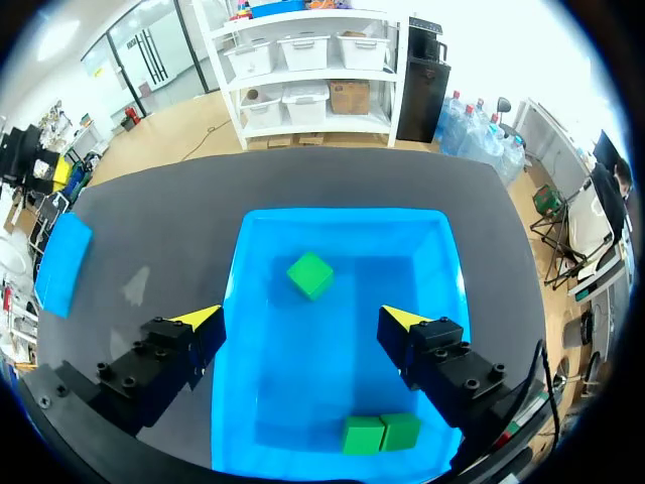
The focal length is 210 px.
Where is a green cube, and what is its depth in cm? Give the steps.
Position in the image: (309, 272)
Edges: (299, 288), (324, 262)
Size in the image = √((324 − 299)² + (288 − 262)²) = 36 px
Real size ≈ 3.2 cm
Distance from the camera = focal length × real size ÷ size in the image = 210 × 3.2 ÷ 36 = 18.7 cm
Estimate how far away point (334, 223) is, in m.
0.165
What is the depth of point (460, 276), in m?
0.128
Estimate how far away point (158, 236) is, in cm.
26.3
